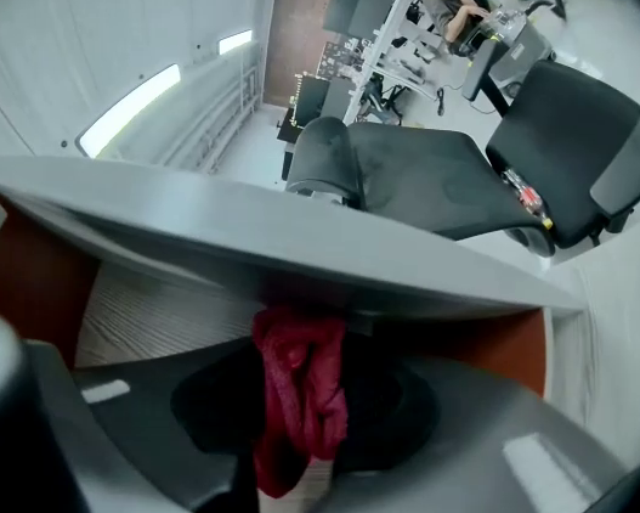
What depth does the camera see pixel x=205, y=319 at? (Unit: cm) approx. 12.5 centimetres
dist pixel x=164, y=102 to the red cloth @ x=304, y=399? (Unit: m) approx. 2.971 metres
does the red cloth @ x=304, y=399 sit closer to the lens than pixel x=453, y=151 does yes
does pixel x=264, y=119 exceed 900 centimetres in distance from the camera no
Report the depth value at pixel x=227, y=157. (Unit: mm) approx. 3300 millimetres
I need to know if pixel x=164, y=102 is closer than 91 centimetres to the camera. no
